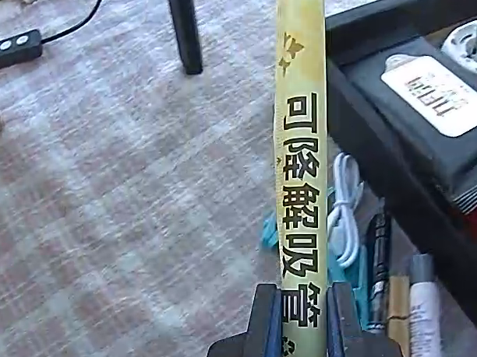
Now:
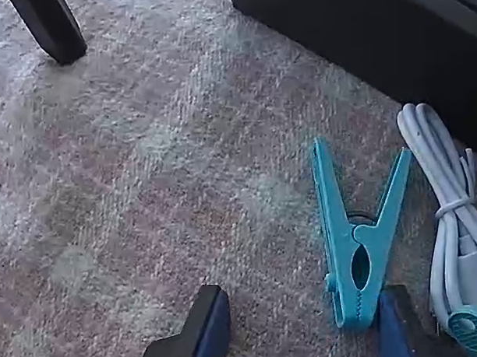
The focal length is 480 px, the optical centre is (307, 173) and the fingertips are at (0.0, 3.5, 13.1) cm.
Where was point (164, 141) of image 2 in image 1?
[225, 129]
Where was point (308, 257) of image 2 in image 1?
[267, 203]
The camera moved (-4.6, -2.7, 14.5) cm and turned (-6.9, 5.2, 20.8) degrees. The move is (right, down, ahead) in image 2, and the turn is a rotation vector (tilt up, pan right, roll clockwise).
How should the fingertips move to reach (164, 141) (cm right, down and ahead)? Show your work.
Match in image 1: (225, 129)
Lens distortion: small
Without the rotation = (225, 129) rotated by (6.9, -5.2, -20.8) degrees = (157, 111)
Parallax in y = 111 - 141 = -30 px
Pixels from centre = 111 - 173 = -62 px
Depth = (focal length * move down - pixels from centre * move ahead) / parallax = (480 * (-2.7) - (-62) * 14.5) / (-30) = (-1296 - (-899)) / (-30) = -397 / (-30) = 13.2 cm
Right of the camera = (x - centre x) * depth / focal length = (164 - 307) * 13.2 / 480 = -3.9 cm
Down from the camera = (y - centre y) * depth / focal length = (141 - 173) * 13.2 / 480 = -0.9 cm
Offset = (right, down, depth) - fingertips = (-3.9, -0.9, 13.2) - (0.0, 3.5, 13.1) = (-3.9, -4.4, 0.1) cm
Is that point where the fingertips would close? no
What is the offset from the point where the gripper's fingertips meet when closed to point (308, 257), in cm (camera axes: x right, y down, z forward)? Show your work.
Match in image 1: (267, 203)
Lens distortion: small
Without the rotation = (267, 203) rotated by (6.9, -5.2, -20.8) degrees = (227, 167)
Parallax in y = 167 - 257 = -90 px
Pixels from centre = 167 - 173 = -6 px
Depth = (focal length * move down - pixels from centre * move ahead) / parallax = (480 * (-2.7) - (-6) * 14.5) / (-90) = (-1296 - (-87)) / (-90) = -1209 / (-90) = 13.4 cm
Right of the camera = (x - centre x) * depth / focal length = (308 - 307) * 13.4 / 480 = 0.0 cm
Down from the camera = (y - centre y) * depth / focal length = (257 - 173) * 13.4 / 480 = 2.3 cm
Offset = (right, down, depth) - fingertips = (0.0, 2.3, 13.4) - (0.0, 3.5, 13.1) = (0.0, -1.2, 0.3) cm
Is that point where the fingertips would close? maybe
